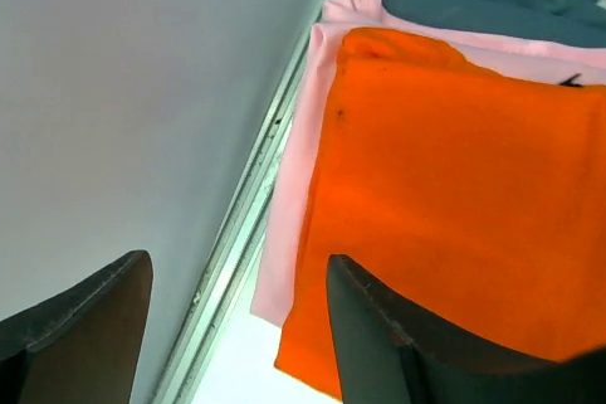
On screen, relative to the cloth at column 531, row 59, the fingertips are lower.
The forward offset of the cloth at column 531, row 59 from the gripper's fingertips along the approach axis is 124 mm.
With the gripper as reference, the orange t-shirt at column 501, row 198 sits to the right.
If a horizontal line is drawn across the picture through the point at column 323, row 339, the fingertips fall above it.
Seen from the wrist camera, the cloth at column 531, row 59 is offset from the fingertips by 139 mm to the right.
